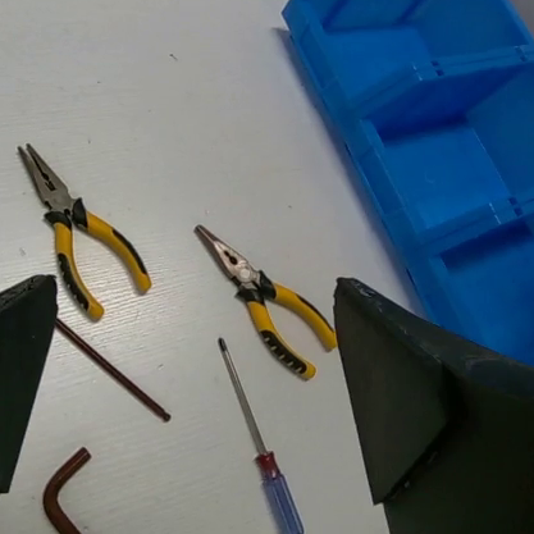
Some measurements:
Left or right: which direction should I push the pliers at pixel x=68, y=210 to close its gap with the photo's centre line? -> right
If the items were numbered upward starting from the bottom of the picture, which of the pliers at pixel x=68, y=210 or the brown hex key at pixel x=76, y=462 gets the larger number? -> the pliers
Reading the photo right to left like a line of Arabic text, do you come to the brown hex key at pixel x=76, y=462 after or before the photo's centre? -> after
